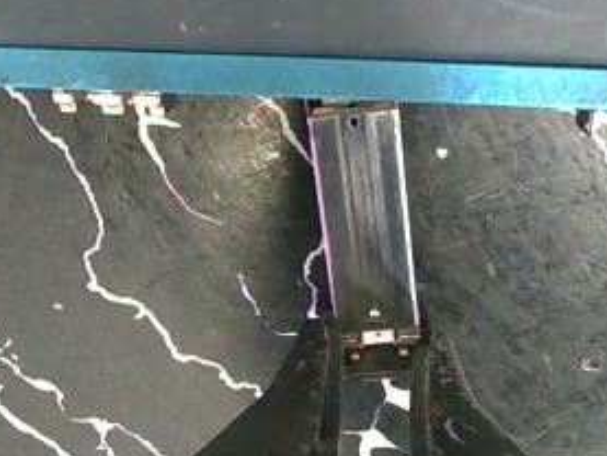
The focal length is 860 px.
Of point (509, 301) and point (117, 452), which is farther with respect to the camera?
point (117, 452)

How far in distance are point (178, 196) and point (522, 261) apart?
0.061m

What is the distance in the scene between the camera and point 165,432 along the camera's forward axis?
0.555ft

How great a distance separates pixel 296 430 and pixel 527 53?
0.162 feet

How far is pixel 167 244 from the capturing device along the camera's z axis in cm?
15.5

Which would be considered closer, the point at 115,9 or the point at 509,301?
the point at 115,9

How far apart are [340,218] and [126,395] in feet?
0.198

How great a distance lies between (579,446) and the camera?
0.524 ft

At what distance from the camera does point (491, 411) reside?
10.0cm

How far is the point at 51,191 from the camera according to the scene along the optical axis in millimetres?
154

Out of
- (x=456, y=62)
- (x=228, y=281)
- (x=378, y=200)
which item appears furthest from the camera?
(x=228, y=281)

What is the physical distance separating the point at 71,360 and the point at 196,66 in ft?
0.278

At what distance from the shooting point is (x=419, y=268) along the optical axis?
151 millimetres

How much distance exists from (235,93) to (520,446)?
2.00 inches

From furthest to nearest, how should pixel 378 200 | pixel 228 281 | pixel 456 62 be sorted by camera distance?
pixel 228 281
pixel 378 200
pixel 456 62

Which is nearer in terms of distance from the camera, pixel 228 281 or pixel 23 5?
pixel 23 5

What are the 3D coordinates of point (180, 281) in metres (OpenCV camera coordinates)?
(-0.022, 0.010, 0.158)

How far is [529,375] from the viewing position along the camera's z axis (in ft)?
0.512

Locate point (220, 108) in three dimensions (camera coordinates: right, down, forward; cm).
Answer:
(-1.4, -2.0, 14.6)

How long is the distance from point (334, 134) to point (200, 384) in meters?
0.059

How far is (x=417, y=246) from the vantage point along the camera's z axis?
5.90 inches

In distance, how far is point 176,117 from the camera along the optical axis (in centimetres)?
14.7

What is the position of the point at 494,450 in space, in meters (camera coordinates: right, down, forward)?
(0.020, 0.024, 0.089)
